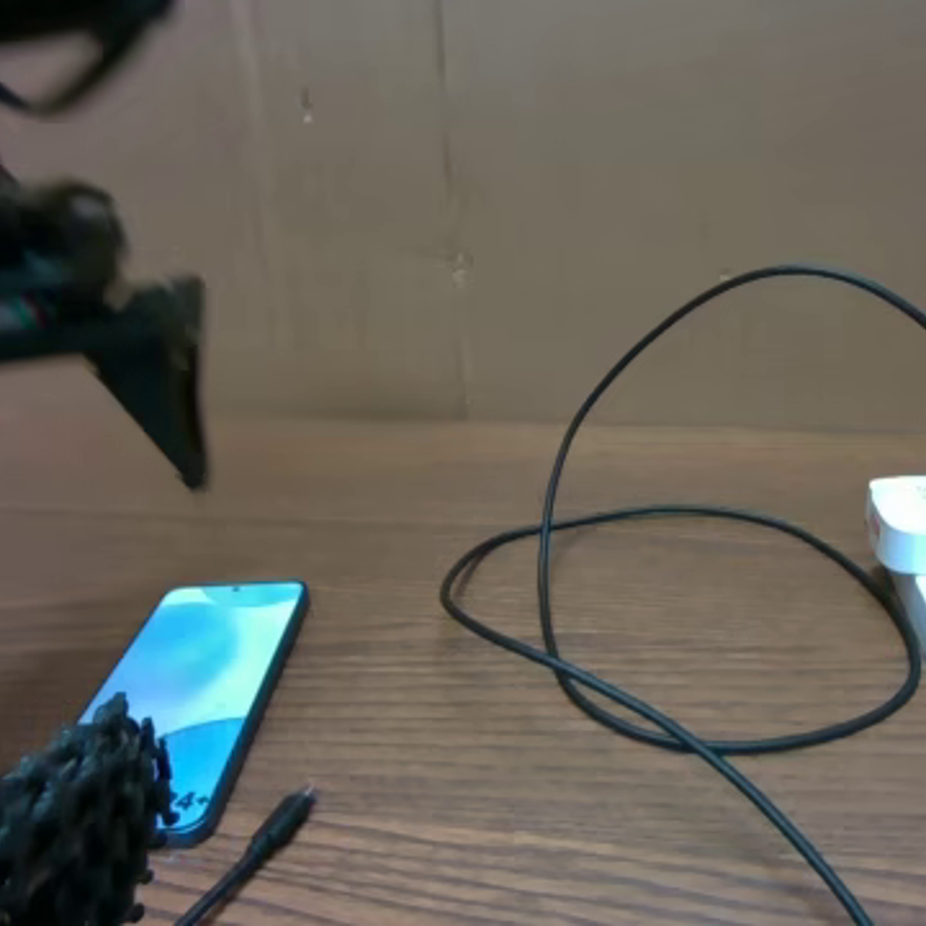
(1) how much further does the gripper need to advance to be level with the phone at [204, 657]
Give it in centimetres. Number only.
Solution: 23.5
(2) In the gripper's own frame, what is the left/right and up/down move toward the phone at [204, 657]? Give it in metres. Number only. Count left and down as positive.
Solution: (0.177, 0.168)
